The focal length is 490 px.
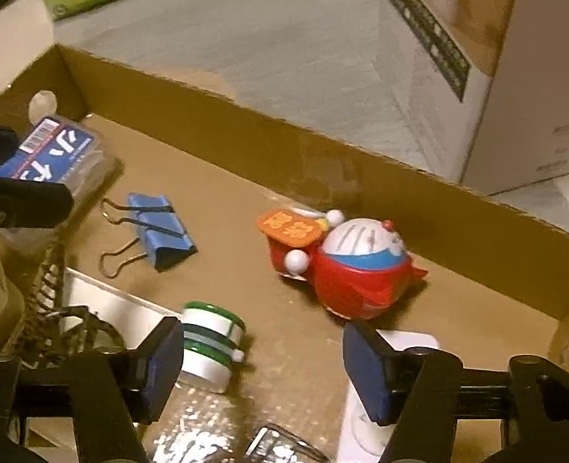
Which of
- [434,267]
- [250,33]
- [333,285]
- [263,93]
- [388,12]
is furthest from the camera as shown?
[250,33]

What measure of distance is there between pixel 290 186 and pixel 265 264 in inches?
1.72

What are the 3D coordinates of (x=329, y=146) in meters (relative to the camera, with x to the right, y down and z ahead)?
(0.020, -0.038, 0.219)

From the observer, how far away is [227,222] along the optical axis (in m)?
0.270

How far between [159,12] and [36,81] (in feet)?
0.515

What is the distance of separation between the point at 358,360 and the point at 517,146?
0.582 ft

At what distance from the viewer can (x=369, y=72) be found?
0.330 metres

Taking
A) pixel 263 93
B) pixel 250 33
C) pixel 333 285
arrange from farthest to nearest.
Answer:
pixel 250 33, pixel 263 93, pixel 333 285

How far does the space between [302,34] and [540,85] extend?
0.679ft

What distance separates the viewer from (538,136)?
0.231 metres

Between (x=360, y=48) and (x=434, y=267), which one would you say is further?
(x=360, y=48)

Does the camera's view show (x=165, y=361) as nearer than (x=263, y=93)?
Yes

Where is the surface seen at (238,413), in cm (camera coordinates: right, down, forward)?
(-2.0, 8.4, 21.6)

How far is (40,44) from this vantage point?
385 mm

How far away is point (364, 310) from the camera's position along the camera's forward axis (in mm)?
209

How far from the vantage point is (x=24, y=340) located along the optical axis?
0.228 meters

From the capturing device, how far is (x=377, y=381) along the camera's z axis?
0.095 m

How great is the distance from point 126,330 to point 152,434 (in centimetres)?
5.4

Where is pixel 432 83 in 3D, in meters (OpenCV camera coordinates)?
(0.079, -0.077, 0.245)

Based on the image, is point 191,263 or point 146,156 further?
point 146,156

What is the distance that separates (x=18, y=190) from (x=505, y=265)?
21.0 centimetres

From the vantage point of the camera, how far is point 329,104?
31.4cm

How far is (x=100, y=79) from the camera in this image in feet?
0.914
